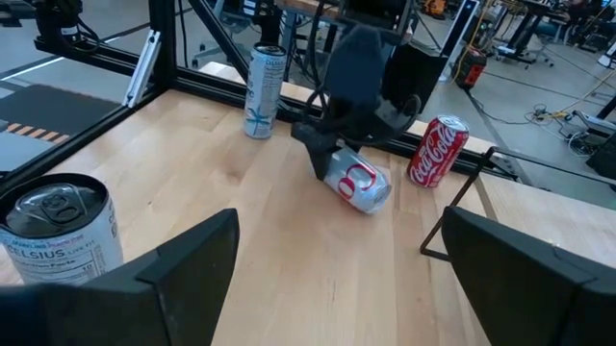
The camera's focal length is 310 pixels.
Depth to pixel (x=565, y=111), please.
I'd estimate 3.654 metres.
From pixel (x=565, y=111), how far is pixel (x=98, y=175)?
Just about 4.715 metres.
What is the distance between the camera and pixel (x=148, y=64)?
Roughly 0.574 metres.
